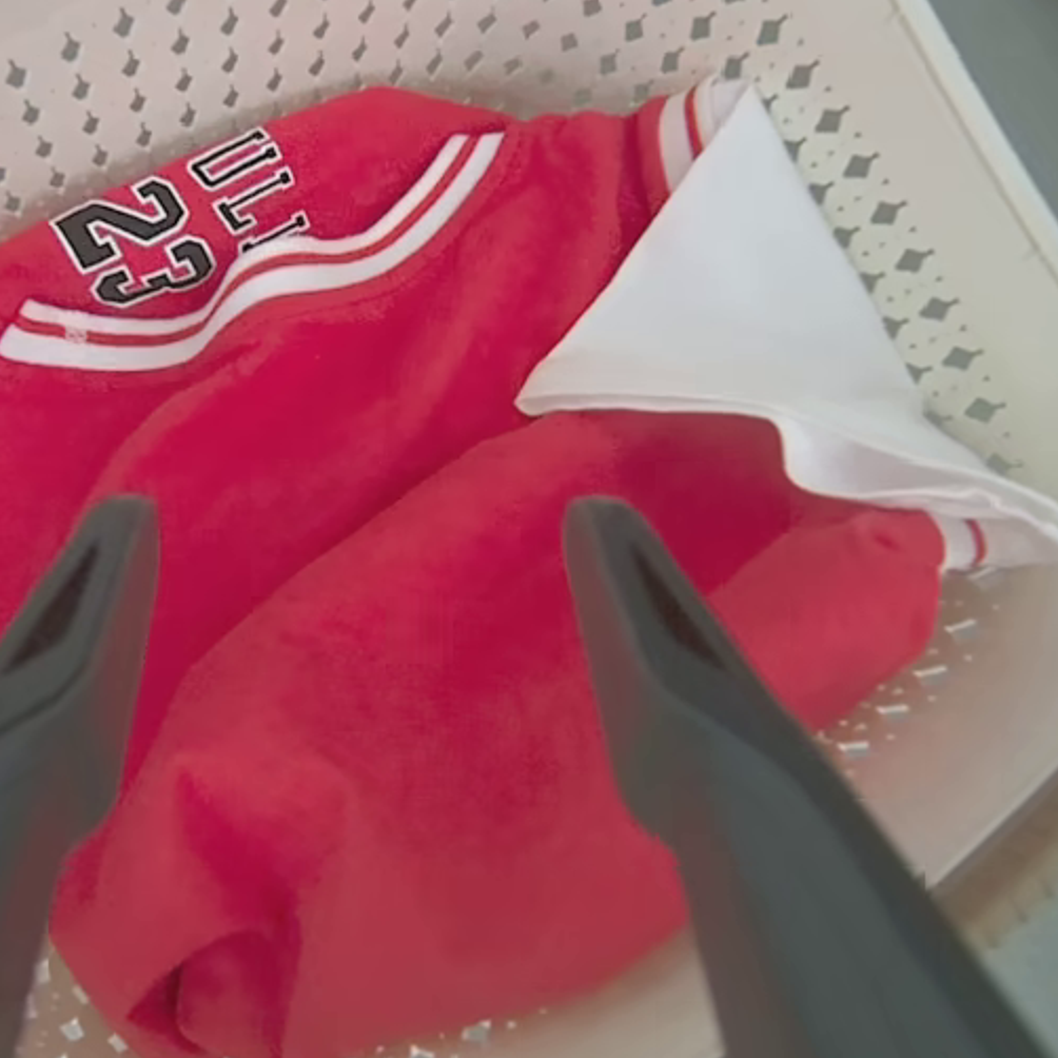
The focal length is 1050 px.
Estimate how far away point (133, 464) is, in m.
0.241
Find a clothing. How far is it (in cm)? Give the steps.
Pixel: (249, 344)
Endpoints: (206, 150), (678, 926)
Size in pixels = sqrt((678 - 206)**2 + (926 - 150)**2) = 908 px
True size ~ 20.1 cm
Distance from the camera = focal length * true size / size in pixels = 1050 * 20.1 / 908 = 23.2 cm
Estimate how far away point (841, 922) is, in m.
0.061
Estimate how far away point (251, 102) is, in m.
0.261
